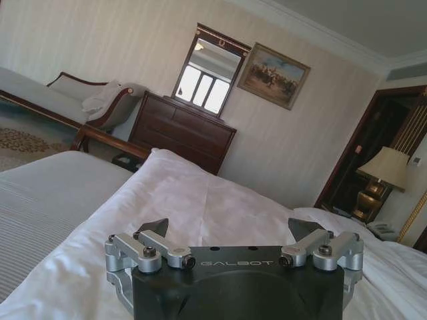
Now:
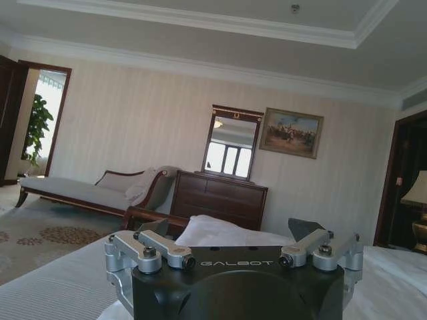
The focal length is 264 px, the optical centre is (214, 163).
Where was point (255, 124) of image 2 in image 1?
[239, 58]
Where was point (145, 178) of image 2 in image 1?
[107, 91]
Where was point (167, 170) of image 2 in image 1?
[133, 88]
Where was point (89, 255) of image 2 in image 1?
[28, 178]
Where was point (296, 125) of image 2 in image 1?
[281, 70]
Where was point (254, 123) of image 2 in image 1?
[238, 57]
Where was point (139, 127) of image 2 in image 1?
[108, 28]
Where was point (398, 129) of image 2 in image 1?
[376, 99]
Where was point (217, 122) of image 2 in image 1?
[198, 44]
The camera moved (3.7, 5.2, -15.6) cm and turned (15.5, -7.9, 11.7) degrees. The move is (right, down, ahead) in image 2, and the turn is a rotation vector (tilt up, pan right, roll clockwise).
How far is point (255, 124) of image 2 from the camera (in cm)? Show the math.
In image 1: (239, 58)
Lens distortion: small
Without the rotation = (239, 58) rotated by (-15.5, 7.9, -11.7) degrees = (260, 127)
Shift in x = 260 - 255 = 5 px, too small to triangulate
Estimated depth ≈ 375.4 cm
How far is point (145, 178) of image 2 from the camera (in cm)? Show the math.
In image 1: (107, 91)
Lens distortion: small
Without the rotation = (107, 91) rotated by (-15.5, 7.9, -11.7) degrees = (145, 183)
Shift in y = 183 - 178 = 5 px, too small to triangulate
Estimated depth ≈ 347.6 cm
